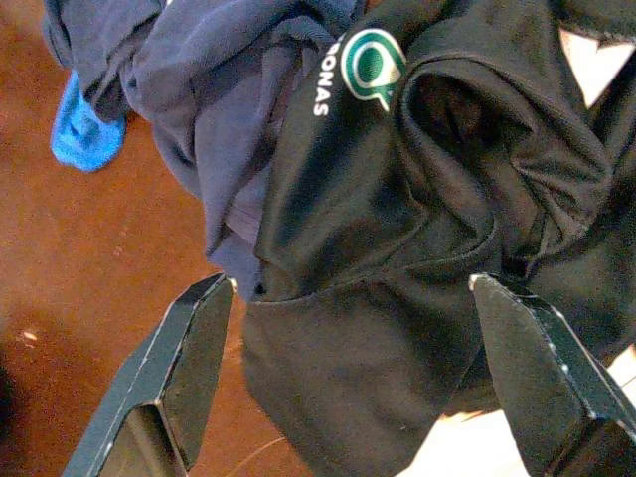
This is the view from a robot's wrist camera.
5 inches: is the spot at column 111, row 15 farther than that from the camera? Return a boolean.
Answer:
True
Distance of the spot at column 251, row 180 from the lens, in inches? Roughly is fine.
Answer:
Around 10 inches
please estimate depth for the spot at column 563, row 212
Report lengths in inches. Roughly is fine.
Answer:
Around 7 inches
